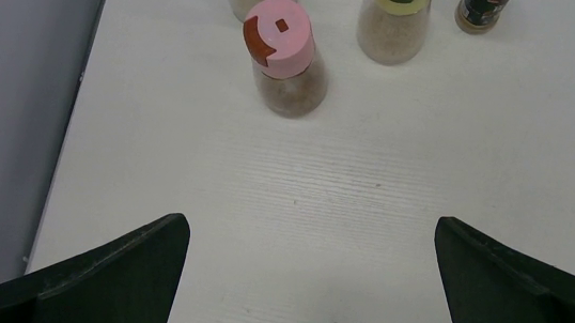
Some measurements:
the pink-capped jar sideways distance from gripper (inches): left 1
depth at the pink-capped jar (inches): 11
